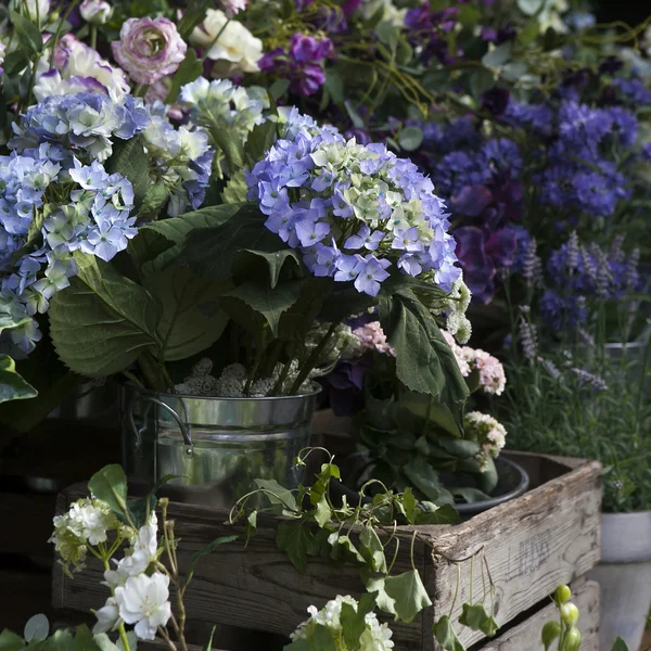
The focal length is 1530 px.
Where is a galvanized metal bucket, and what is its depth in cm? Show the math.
Pixel: (214, 442)
Endpoints: (123, 444), (307, 442)
Apparent size = sqrt((307 - 123)^2 + (444 - 442)^2) = 184 px
Physical size ≈ 15.1 cm
Depth = focal length * physical size / apparent size = 1530 * 15.1 / 184 = 125.6 cm
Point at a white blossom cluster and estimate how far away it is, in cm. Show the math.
Pixel: (238, 382)
Endpoints: (175, 385), (315, 375)
Apparent size = sqrt((315 - 175)^2 + (385 - 375)^2) = 140 px
Physical size ≈ 11.7 cm
Depth = focal length * physical size / apparent size = 1530 * 11.7 / 140 = 127.9 cm
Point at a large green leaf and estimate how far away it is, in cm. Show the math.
Pixel: (422, 352)
Endpoints: (391, 296), (461, 426)
Apparent size = sqrt((461 - 391)^2 + (426 - 296)^2) = 148 px
Physical size ≈ 11.5 cm
Depth = focal length * physical size / apparent size = 1530 * 11.5 / 148 = 118.9 cm
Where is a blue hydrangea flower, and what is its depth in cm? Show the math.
Pixel: (353, 207)
Endpoints: (266, 157), (457, 270)
Apparent size = sqrt((457 - 266)^2 + (270 - 157)^2) = 222 px
Physical size ≈ 16.9 cm
Depth = focal length * physical size / apparent size = 1530 * 16.9 / 222 = 116.5 cm
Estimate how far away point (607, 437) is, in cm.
165.3
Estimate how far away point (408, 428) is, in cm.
138.7
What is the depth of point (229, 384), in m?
1.27
